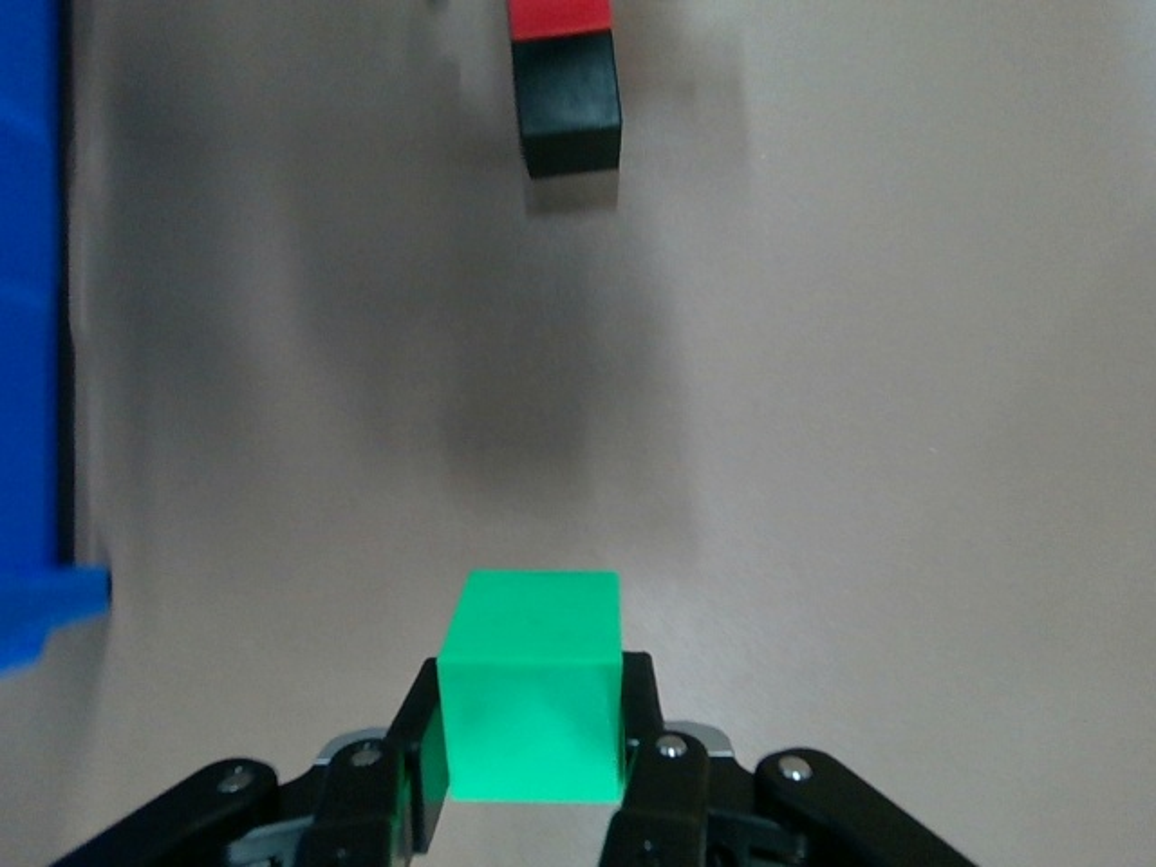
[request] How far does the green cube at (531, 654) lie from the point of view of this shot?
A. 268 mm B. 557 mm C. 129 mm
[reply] C
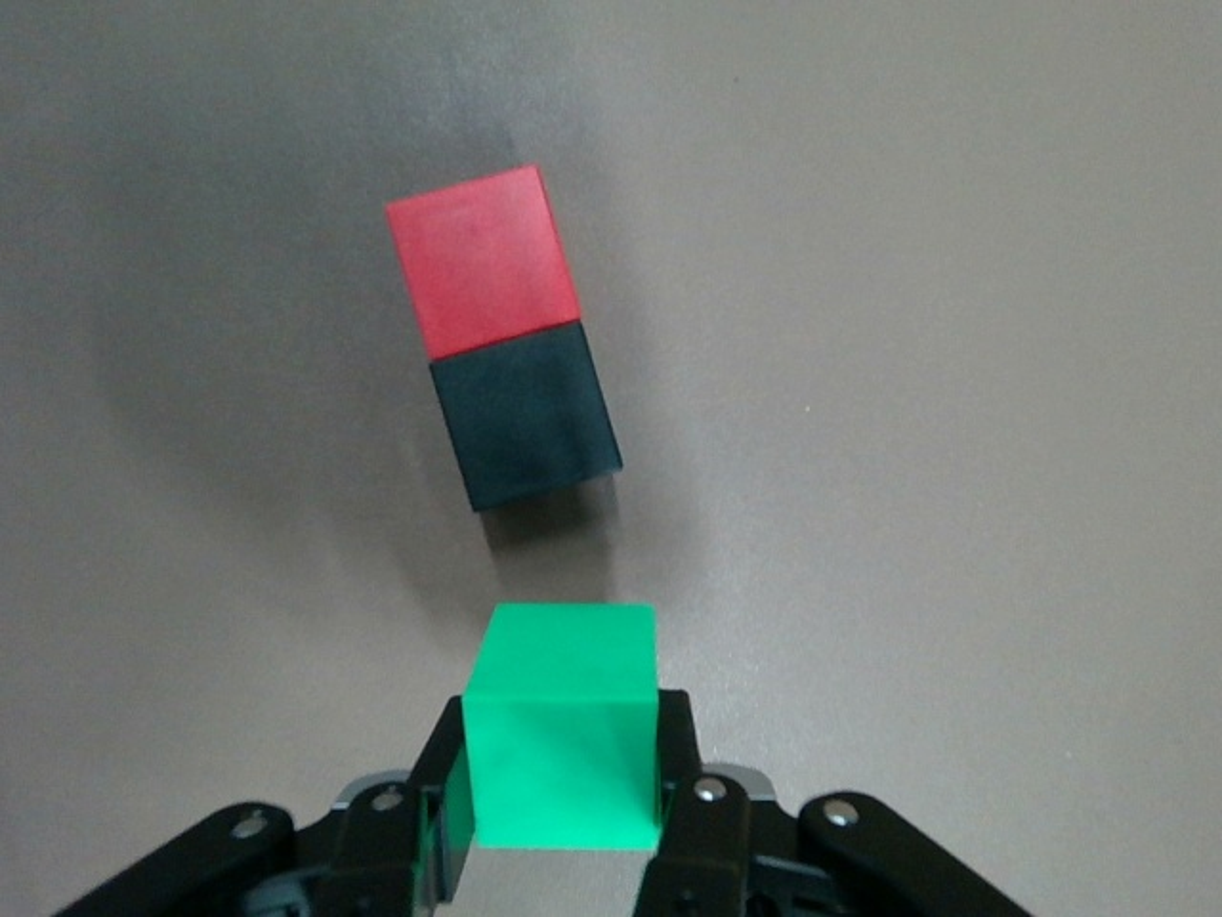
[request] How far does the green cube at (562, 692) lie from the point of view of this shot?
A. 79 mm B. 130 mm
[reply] B
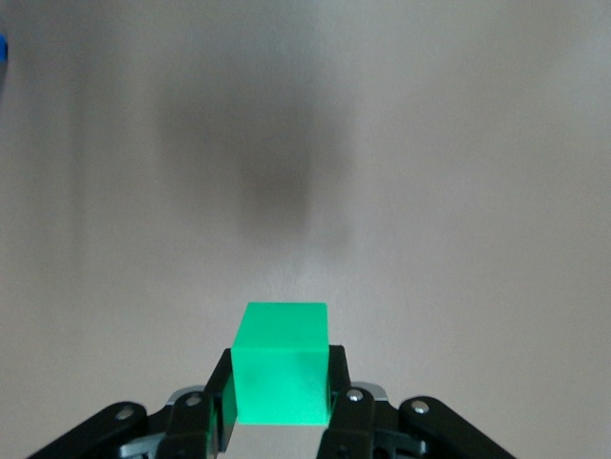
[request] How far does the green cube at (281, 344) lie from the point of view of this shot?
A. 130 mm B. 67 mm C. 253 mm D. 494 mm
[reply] A
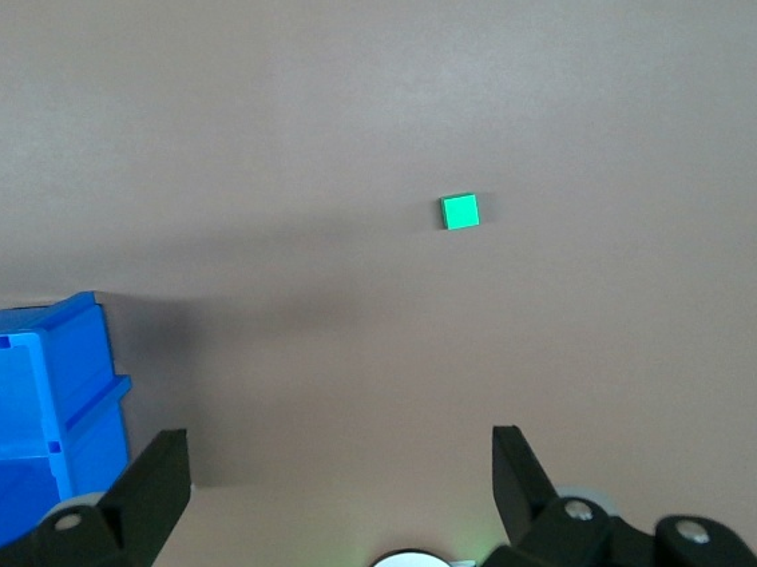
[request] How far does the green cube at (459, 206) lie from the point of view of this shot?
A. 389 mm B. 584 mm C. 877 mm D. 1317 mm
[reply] B
